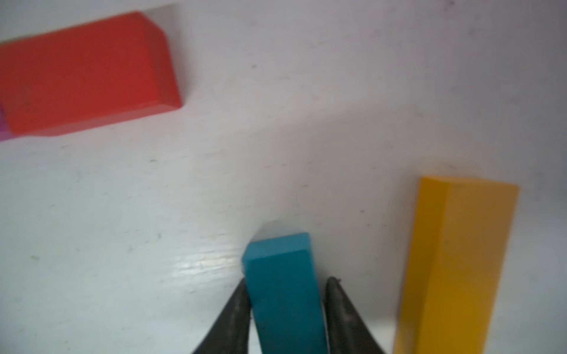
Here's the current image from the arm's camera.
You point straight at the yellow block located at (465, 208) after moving 6.1 centimetres right and 4.6 centimetres up.
